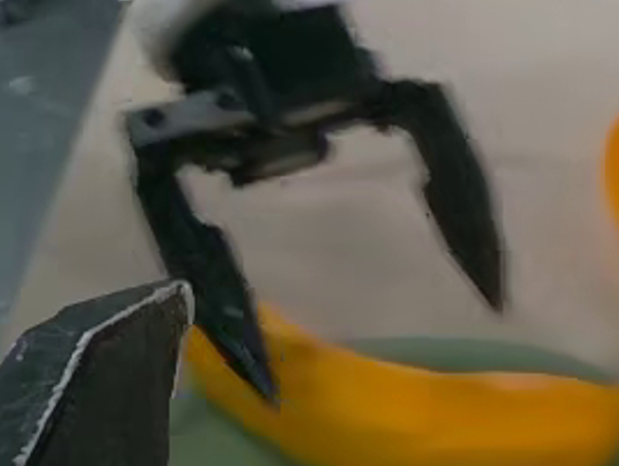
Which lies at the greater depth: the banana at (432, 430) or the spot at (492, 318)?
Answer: I think the spot at (492, 318).
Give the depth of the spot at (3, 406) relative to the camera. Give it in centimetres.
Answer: I'd say 7.2cm.
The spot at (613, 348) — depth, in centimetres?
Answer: It's 31.2cm away.
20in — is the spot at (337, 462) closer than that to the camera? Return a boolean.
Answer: True
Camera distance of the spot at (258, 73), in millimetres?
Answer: Depth: 264mm.
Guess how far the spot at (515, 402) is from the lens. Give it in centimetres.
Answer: The spot at (515, 402) sits about 26.7cm away.
